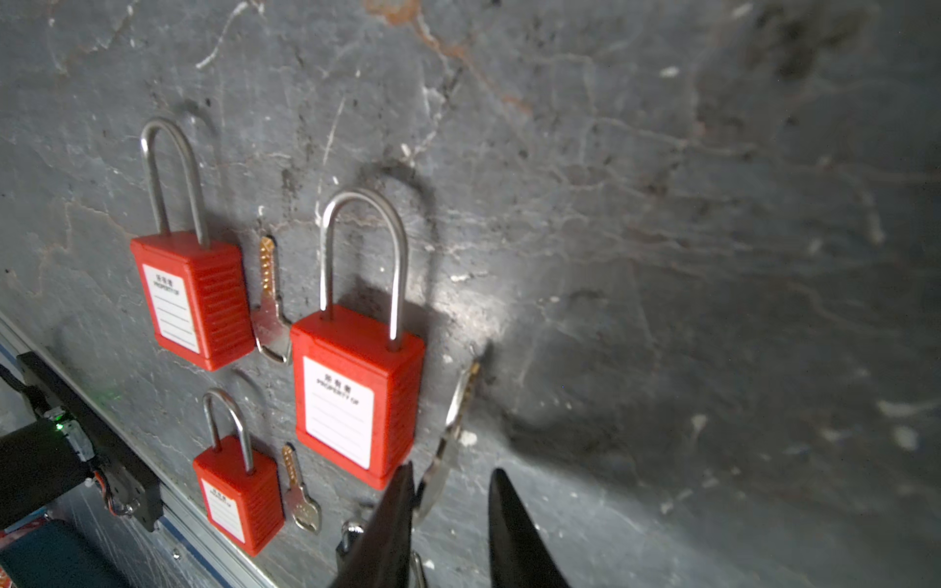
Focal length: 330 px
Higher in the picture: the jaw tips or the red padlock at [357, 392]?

the red padlock at [357, 392]

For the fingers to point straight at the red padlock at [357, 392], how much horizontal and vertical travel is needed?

1.0in left, 0.7in up

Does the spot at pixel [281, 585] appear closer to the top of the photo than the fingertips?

no

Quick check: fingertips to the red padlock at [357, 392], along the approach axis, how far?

approximately 0.6in

